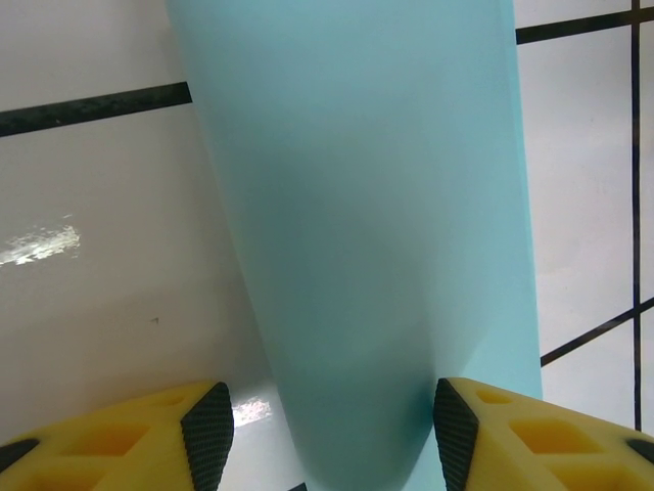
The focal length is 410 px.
(1) What distance is the paper located at (368, 205) from the robot's fingertips? Round it.
Solution: ~5 centimetres.
